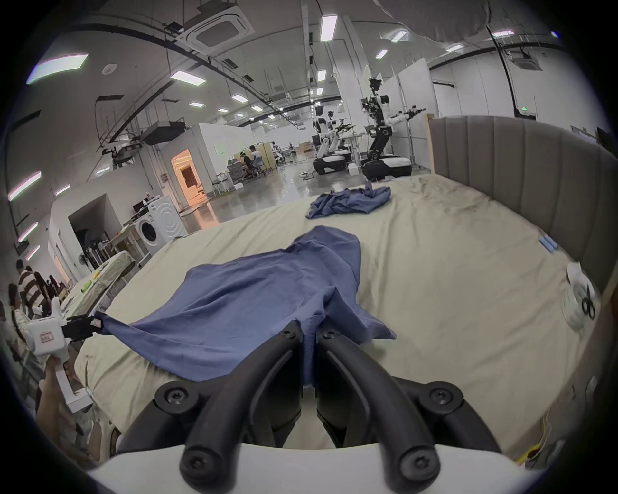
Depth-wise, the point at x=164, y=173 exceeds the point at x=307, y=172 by 1.22 m.
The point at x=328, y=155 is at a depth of 3.80 m.
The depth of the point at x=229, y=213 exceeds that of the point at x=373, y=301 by 3.14 m.
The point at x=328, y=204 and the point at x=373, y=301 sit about 0.49 m from each other.
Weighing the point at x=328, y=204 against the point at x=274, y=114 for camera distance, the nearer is the point at x=328, y=204.
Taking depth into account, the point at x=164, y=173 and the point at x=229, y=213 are 5.28 m apart.
